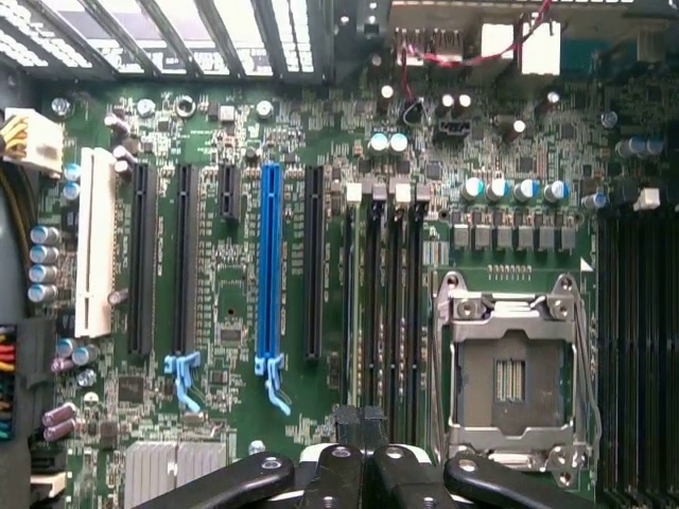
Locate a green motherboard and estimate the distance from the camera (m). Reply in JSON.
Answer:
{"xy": [233, 244], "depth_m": 0.204}

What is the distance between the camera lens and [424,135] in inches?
8.14

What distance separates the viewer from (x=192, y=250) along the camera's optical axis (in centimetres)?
20.1

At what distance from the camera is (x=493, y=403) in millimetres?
200

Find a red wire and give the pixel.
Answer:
(442, 62)

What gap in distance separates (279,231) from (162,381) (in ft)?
0.303

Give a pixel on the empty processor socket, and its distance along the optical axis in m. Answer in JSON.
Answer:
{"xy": [508, 376], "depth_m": 0.201}

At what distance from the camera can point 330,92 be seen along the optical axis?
0.679 feet

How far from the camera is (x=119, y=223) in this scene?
0.667 feet

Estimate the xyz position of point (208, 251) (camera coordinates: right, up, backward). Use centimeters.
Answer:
(-6.4, 0.4, -20.4)

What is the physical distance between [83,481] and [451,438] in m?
0.178

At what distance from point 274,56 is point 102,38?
7.2 centimetres

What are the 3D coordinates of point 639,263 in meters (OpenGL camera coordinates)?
(0.147, -0.002, -0.203)

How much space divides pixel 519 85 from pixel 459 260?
86 mm

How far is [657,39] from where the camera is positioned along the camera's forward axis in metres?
0.187

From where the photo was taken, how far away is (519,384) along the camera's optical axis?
20.1cm

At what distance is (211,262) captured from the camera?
0.668 feet
